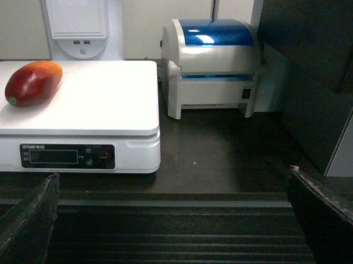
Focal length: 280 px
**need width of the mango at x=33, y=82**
Roughly 7.7 centimetres.

